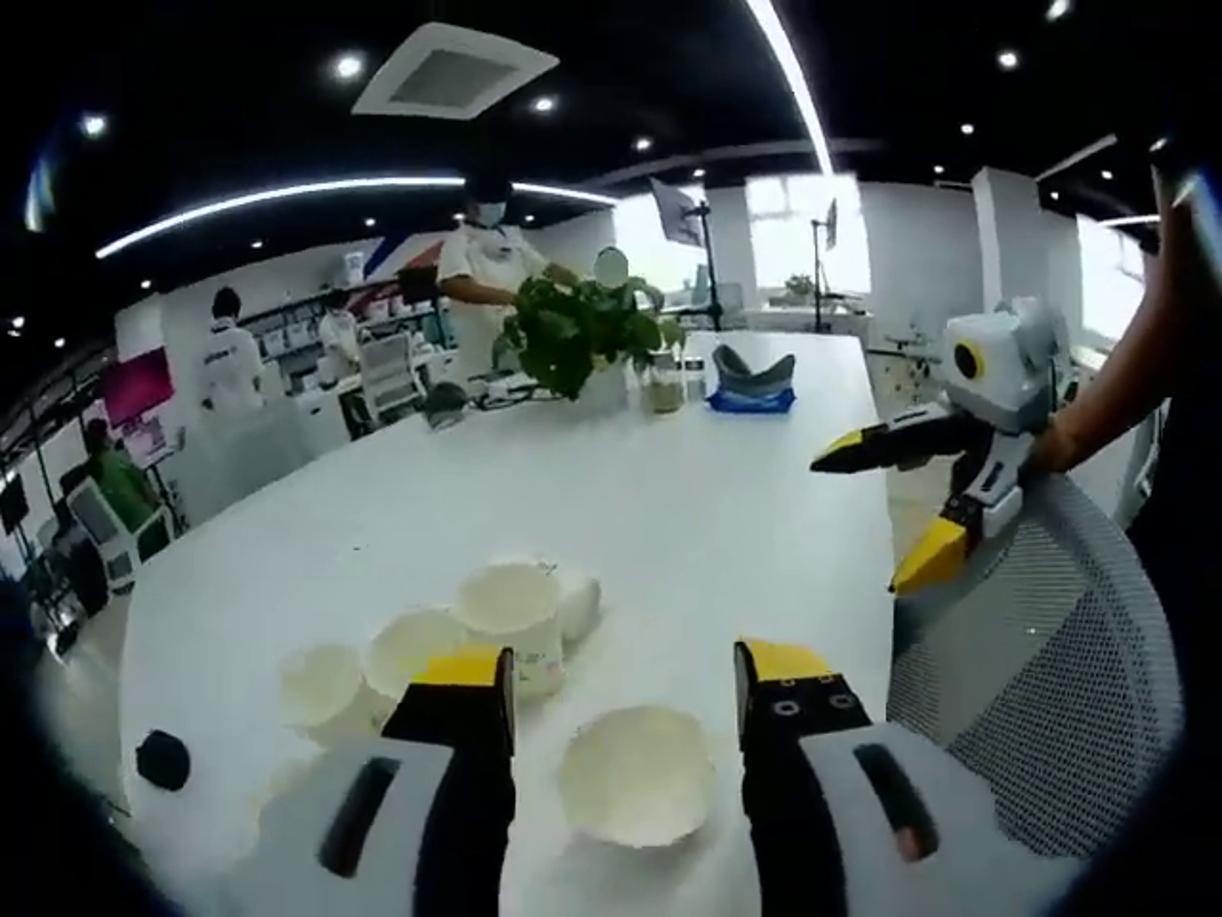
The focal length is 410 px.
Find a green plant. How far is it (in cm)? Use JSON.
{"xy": [566, 333], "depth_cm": 71.3}
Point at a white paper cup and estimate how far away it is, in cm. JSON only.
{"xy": [422, 635], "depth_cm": 22.2}
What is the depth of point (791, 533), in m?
0.403
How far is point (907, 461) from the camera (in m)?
0.252
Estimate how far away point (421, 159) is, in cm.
292.5
